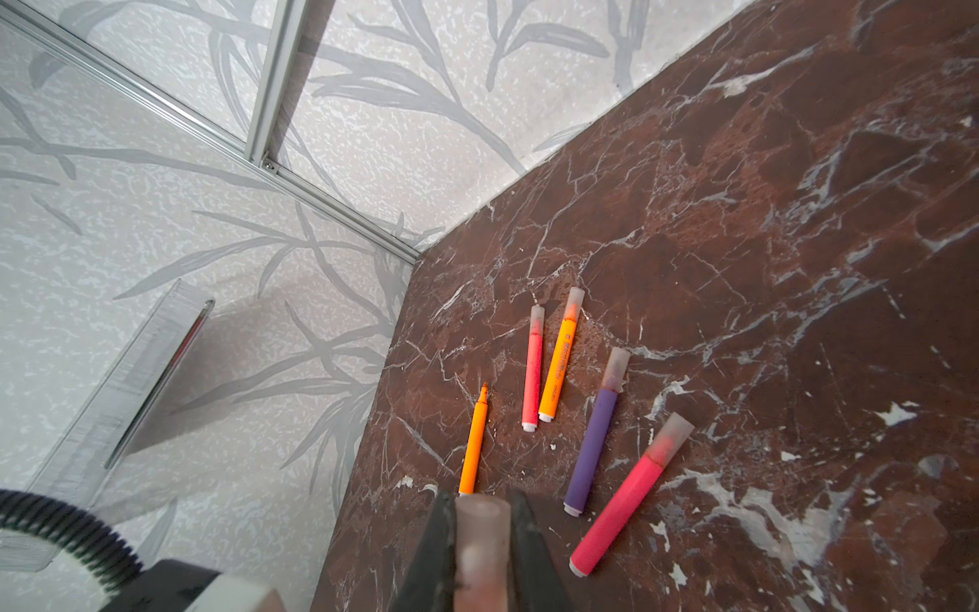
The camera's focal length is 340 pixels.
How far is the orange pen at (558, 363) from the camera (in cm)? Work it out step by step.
True span ≈ 13.3 cm
Edge pixels: (544, 421), (577, 288)
Apparent span = √((577 − 544)² + (421 − 288)²) = 137 px
Depth = focal length × true span / apparent span = 340 × 13.3 / 137 = 33.0 cm
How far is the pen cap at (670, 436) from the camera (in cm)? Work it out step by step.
True span ≈ 3.5 cm
Edge pixels: (653, 461), (684, 418)
Apparent span = √((684 − 653)² + (461 − 418)²) = 53 px
Depth = focal length × true span / apparent span = 340 × 3.5 / 53 = 22.5 cm
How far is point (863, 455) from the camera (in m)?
0.18
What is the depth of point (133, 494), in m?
0.52
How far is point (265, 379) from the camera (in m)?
0.66
